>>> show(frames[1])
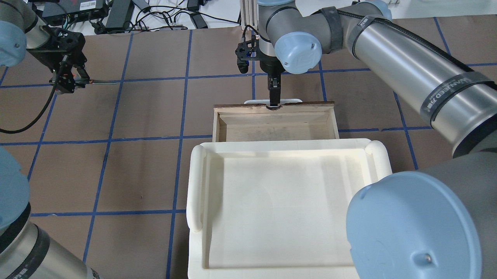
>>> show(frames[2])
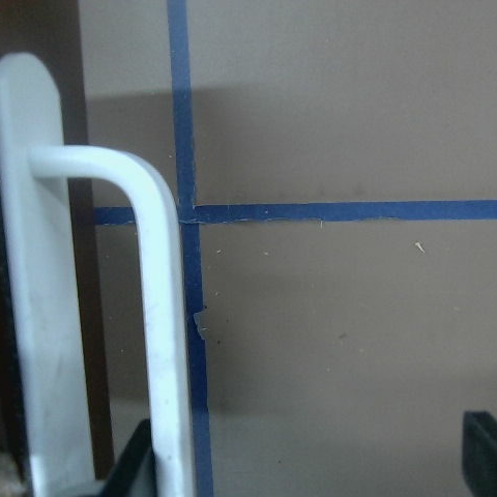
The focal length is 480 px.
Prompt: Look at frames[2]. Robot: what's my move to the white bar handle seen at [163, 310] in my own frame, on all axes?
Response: Move the gripper 4.1 centimetres left, 4.7 centimetres up and 3.5 centimetres back.

